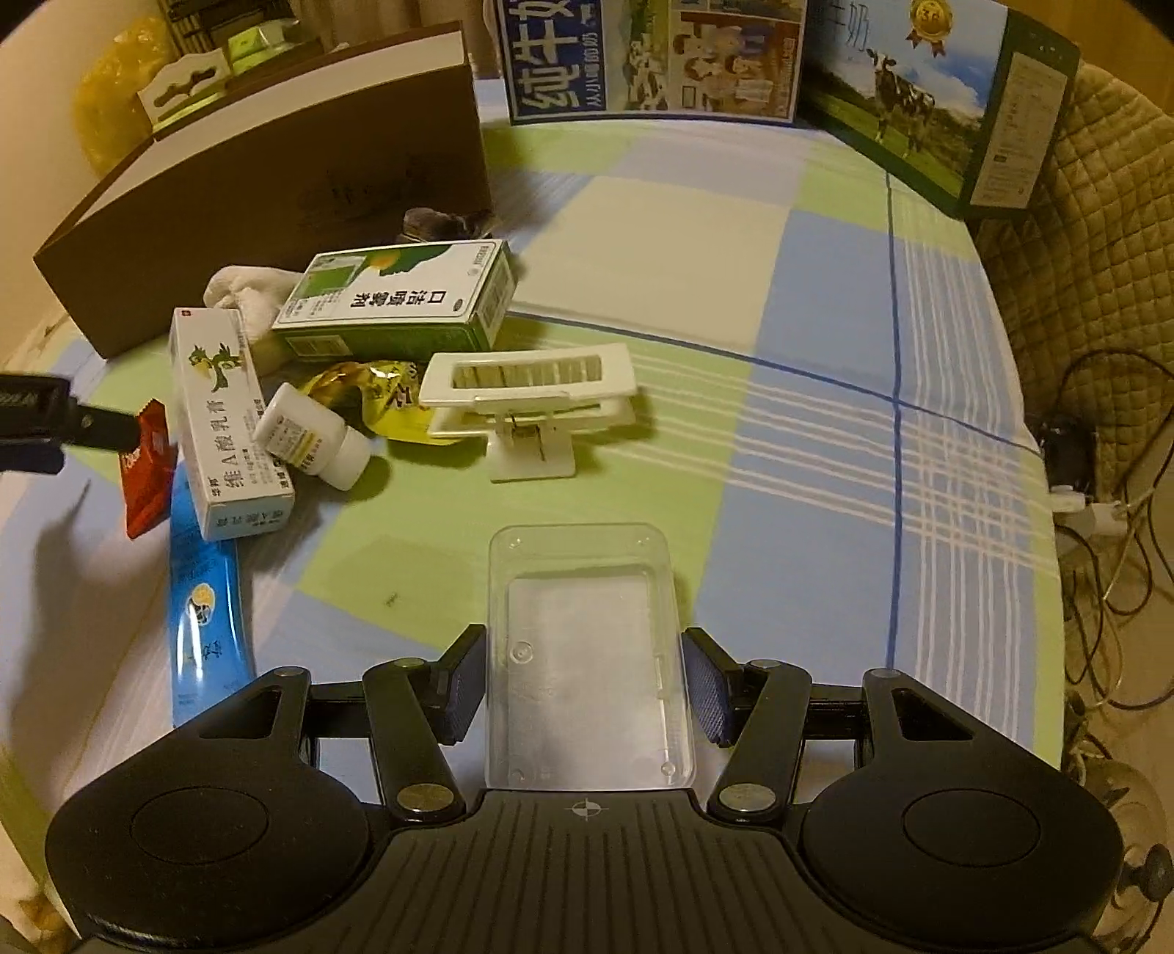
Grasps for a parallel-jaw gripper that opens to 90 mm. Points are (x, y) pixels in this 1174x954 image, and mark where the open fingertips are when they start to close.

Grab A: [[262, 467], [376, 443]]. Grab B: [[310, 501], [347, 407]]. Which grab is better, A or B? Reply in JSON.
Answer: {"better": "B", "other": "blocked"}

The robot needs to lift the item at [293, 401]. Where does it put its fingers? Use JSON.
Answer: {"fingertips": [[312, 524], [329, 391]]}

